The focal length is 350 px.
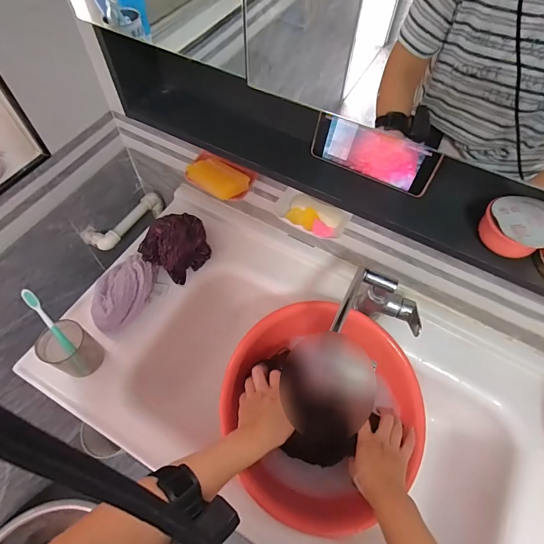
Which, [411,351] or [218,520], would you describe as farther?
[411,351]

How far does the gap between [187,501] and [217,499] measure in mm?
33

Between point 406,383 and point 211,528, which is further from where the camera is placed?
point 406,383

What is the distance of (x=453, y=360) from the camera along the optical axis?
69.7 cm

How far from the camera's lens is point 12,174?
74.6 cm

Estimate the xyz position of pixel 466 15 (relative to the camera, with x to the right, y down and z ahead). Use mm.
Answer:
(348, -461, 631)

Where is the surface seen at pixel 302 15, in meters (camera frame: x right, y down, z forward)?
(0.135, -1.121, 1.533)

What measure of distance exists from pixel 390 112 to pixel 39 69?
68.5cm

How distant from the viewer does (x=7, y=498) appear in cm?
119.7

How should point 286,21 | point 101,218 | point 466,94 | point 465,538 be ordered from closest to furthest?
point 465,538
point 466,94
point 101,218
point 286,21

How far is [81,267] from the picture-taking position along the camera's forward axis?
3.185 ft

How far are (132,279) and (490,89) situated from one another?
0.78m

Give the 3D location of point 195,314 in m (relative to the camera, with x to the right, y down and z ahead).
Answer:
(-0.167, 0.093, 0.764)

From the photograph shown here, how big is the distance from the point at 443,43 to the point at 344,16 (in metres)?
1.63

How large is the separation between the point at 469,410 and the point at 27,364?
0.85 meters

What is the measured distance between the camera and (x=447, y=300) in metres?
0.68

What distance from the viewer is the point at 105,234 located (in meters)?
0.92

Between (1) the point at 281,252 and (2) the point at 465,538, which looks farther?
(1) the point at 281,252

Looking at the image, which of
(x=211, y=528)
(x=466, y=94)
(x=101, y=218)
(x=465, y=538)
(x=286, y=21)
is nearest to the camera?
(x=211, y=528)

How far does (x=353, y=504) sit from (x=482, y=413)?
0.30m

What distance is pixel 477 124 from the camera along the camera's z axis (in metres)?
0.72

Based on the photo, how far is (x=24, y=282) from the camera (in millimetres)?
843

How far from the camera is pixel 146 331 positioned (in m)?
0.70
